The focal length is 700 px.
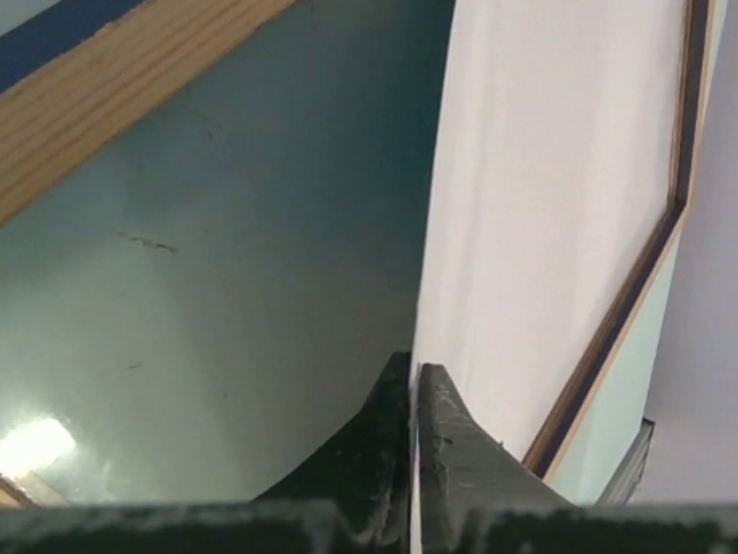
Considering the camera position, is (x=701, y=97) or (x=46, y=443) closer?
(x=46, y=443)

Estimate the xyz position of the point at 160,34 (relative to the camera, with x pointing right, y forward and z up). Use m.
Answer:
(-0.033, 0.115, 0.039)

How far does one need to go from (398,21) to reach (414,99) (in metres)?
0.02

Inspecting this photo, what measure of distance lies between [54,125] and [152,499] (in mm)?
94

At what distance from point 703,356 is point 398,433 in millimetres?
691

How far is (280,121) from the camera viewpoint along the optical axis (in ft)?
0.54

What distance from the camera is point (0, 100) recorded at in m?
0.10

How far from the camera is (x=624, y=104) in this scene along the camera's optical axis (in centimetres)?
36.6

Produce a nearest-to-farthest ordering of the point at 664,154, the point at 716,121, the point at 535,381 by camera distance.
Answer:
the point at 535,381, the point at 664,154, the point at 716,121

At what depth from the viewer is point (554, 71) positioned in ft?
0.92

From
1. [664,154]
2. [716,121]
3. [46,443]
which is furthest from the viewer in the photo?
[716,121]

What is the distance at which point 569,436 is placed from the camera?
15.94 inches

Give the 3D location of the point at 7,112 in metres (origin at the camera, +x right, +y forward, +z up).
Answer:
(-0.049, 0.100, 0.023)

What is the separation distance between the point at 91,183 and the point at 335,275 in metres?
0.08

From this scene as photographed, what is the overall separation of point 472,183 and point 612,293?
0.793 feet

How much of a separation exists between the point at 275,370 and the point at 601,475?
0.51 meters

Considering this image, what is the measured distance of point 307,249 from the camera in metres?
0.18

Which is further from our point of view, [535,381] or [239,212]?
[535,381]

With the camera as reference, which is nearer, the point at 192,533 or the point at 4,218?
the point at 192,533

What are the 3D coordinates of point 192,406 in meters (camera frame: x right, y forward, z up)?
(-0.041, 0.165, -0.030)

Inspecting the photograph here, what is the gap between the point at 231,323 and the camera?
0.17 metres

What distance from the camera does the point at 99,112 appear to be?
11.0 cm

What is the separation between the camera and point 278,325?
7.17 inches
